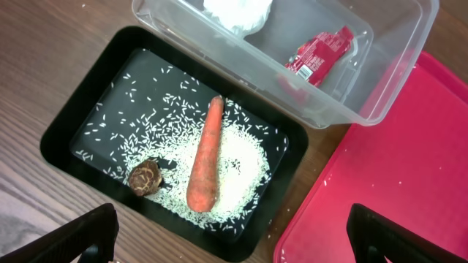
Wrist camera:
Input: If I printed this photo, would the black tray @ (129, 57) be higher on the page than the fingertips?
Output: Yes.
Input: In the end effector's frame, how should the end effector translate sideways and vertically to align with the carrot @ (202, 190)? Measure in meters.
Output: Left by 0.04 m, down by 0.11 m.
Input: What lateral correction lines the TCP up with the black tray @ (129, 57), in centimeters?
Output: Left by 14 cm.
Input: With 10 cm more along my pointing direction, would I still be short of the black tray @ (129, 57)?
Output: Yes.
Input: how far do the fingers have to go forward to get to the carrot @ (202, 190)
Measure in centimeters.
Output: 15 cm.
